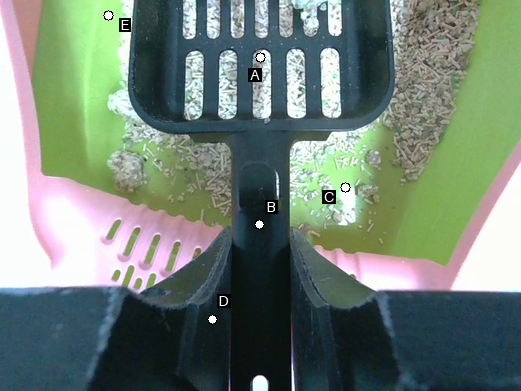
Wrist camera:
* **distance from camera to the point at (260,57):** 14.8 centimeters.
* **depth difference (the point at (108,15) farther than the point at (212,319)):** 14.7 centimeters.
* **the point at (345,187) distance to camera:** 24.5 centimeters.
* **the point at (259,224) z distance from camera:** 11.9 centimeters.
